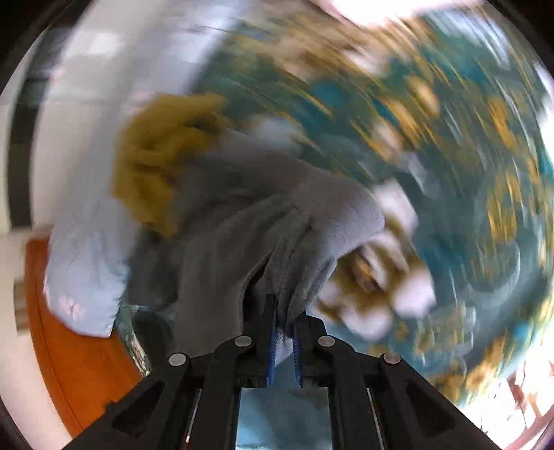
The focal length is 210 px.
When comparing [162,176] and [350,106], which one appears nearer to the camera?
[350,106]

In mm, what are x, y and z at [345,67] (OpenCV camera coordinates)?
(82, -211, 188)

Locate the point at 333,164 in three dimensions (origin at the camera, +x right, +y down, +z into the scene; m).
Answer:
(0.059, -0.081, 0.215)

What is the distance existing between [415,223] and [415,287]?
0.064 meters

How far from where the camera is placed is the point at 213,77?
0.982ft

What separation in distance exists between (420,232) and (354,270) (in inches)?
3.17

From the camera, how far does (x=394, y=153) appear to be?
0.589 ft

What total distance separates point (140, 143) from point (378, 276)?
341 mm

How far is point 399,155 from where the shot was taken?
0.580 ft

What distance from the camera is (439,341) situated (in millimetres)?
164

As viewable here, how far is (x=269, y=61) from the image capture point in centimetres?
23.9

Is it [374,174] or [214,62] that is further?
[214,62]

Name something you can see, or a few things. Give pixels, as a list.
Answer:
- teal floral blanket (467, 173)
- yellow sweater (159, 159)
- pale blue quilt (87, 242)

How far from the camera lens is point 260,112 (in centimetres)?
25.6

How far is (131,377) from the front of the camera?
0.708 metres

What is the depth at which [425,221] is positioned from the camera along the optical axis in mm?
171

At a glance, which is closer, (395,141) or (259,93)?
(395,141)

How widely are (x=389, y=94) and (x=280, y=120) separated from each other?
0.140 metres
